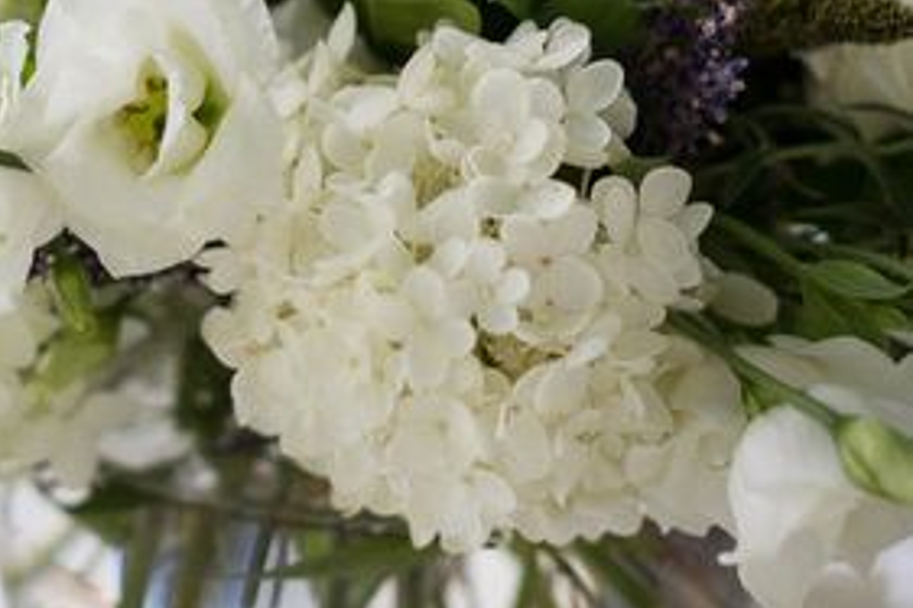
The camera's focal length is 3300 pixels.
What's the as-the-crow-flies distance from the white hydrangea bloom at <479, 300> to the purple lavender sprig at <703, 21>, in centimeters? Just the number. 9.2
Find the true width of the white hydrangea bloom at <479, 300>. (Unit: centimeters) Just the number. 12.8
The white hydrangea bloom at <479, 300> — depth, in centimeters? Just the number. 72.9
